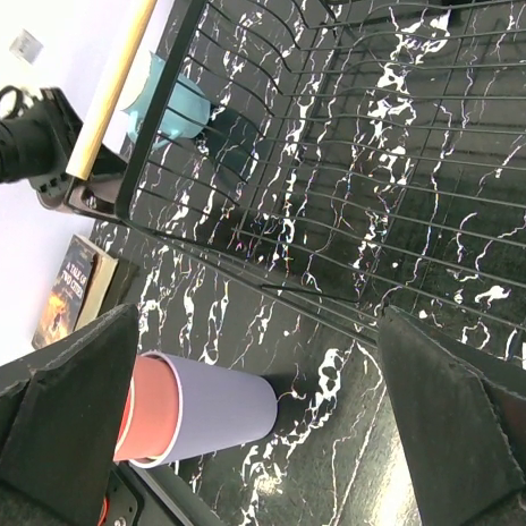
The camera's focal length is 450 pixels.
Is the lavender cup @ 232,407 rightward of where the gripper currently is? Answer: no
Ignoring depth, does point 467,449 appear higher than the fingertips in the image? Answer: no
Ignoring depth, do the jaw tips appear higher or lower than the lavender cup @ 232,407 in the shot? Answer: higher
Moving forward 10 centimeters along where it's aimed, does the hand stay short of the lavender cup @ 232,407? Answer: no
